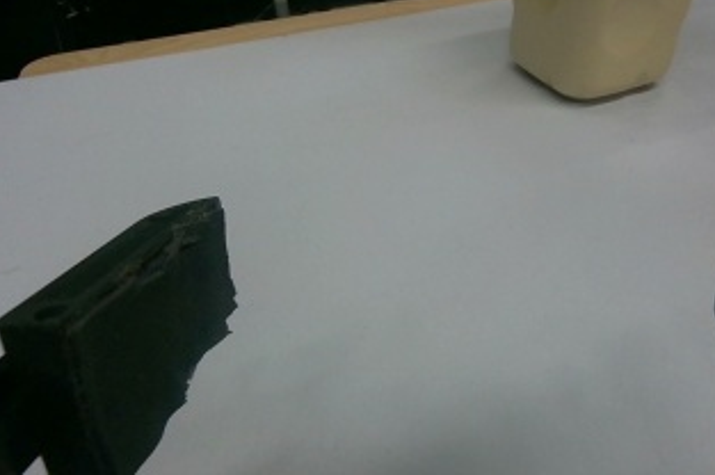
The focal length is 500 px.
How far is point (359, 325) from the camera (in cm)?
17.9
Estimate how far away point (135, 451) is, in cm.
6.3
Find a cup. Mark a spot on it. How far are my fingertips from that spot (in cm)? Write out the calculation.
Where the fingertips would meet: pixel (469, 234), depth ≈ 11.4 cm
Cup: pixel (608, 5), depth ≈ 25.4 cm
Ahead = object depth - fingertip depth = 25.4 - 11.4 = 14.0 cm
Right of the fingertips ≈ 8.4 cm
Down from the fingertips ≈ -10.9 cm
Total distance = √(ahead² + right² + down²) = √(14.0² + 8.4² + (-10.9)²) = 19.6 cm
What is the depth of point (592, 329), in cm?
17.6
